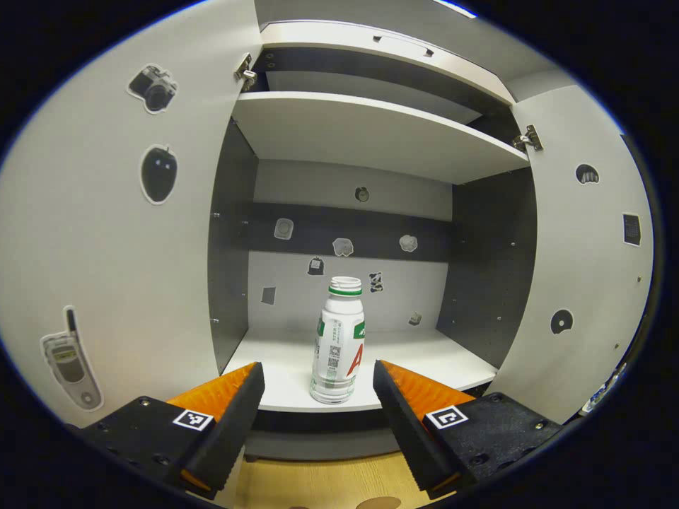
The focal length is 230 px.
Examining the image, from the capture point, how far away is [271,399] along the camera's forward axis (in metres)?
0.236

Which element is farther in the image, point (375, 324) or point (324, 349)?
point (375, 324)

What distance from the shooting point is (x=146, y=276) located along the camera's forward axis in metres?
0.100

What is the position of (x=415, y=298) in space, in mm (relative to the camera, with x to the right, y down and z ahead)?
(190, 123, 531)

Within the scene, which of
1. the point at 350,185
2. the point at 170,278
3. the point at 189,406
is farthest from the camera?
the point at 350,185

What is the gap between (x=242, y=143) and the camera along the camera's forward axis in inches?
12.48

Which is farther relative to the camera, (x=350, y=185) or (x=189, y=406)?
(x=350, y=185)

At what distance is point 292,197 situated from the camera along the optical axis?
46.6 cm

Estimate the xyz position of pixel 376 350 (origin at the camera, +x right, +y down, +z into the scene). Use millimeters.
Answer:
(81, 226, 427)

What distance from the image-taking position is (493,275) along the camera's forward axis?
371 mm

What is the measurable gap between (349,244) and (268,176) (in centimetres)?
24.8

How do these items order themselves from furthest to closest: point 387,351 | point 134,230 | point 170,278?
point 387,351 > point 170,278 > point 134,230

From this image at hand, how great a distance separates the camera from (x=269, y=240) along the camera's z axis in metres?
0.461

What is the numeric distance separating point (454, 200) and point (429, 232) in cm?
12.5

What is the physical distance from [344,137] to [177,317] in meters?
0.366

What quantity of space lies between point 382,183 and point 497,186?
0.855 feet

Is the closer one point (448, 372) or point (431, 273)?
point (448, 372)

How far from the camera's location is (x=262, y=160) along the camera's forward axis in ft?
1.478

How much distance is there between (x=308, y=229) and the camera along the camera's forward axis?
18.64 inches

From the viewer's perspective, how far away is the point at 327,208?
0.477 m

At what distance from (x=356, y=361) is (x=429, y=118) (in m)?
0.366

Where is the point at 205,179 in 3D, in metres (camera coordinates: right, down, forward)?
(-0.122, -0.081, 0.173)

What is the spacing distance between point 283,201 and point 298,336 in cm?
33.6
